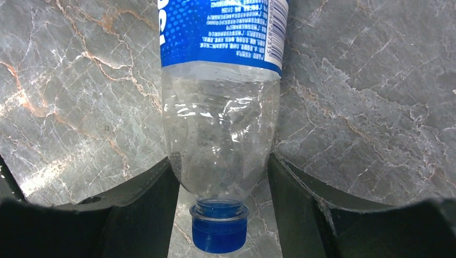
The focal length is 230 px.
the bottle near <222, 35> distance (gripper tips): 8 cm.
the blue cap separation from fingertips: 5 cm.
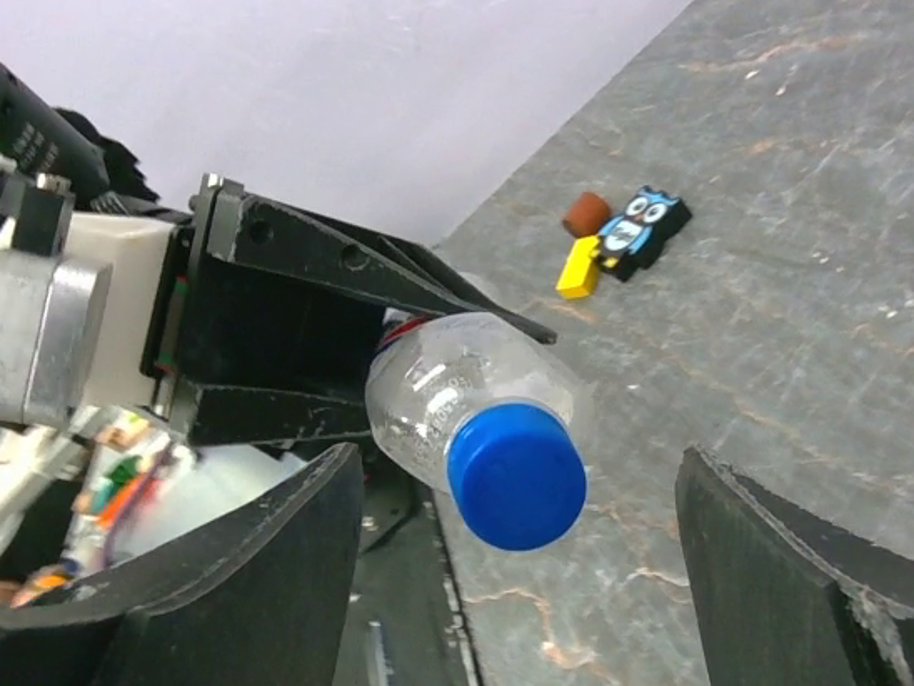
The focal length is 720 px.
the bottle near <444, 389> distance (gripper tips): 5 cm.
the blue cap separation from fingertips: 1 cm.
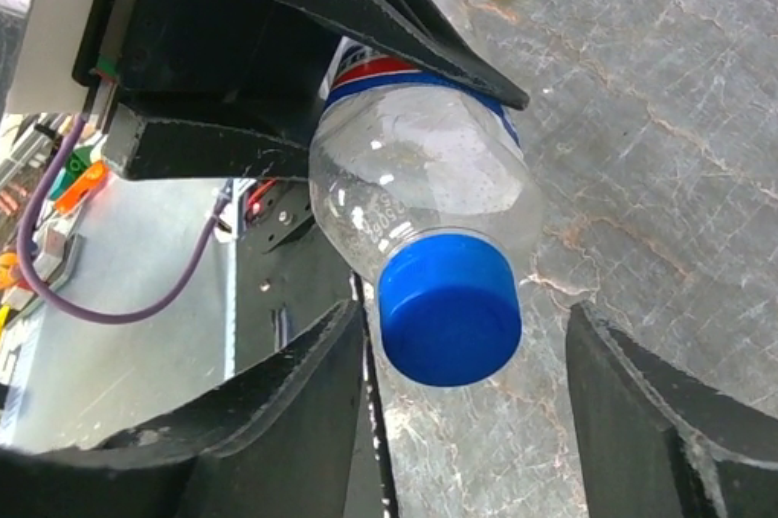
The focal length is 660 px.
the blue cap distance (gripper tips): 2 cm.
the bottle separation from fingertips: 3 cm.
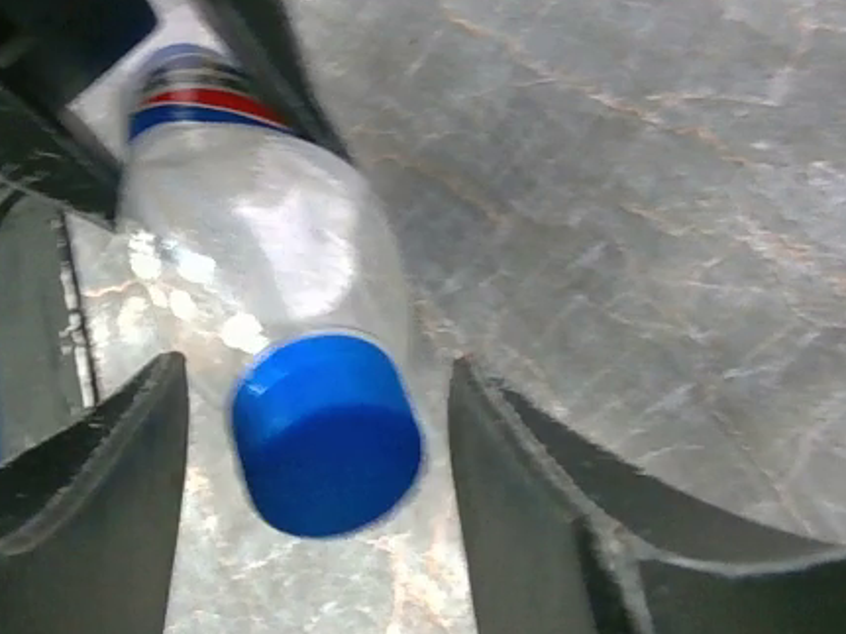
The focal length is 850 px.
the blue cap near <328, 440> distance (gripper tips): 2 cm.
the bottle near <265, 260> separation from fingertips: 2 cm.
